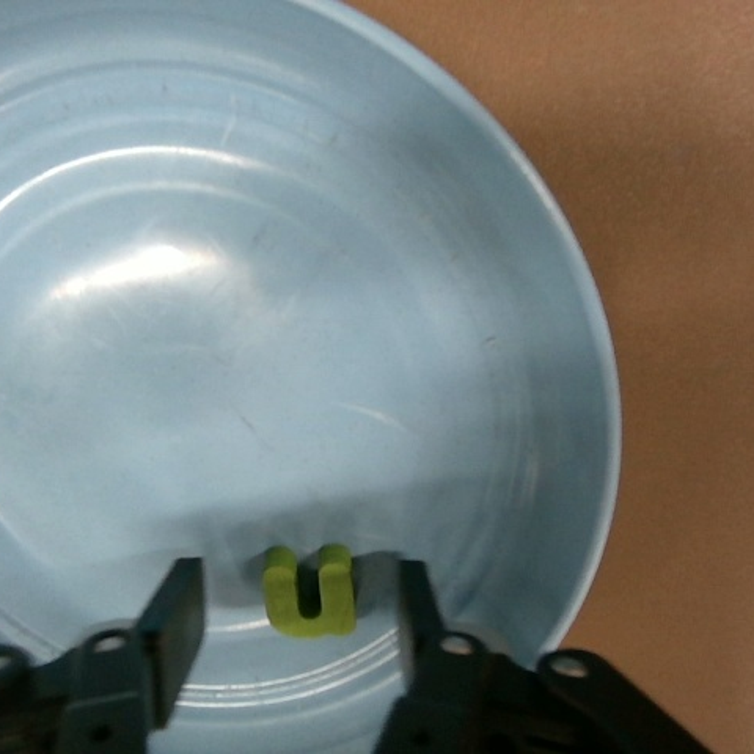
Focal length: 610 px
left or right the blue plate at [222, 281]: Left.
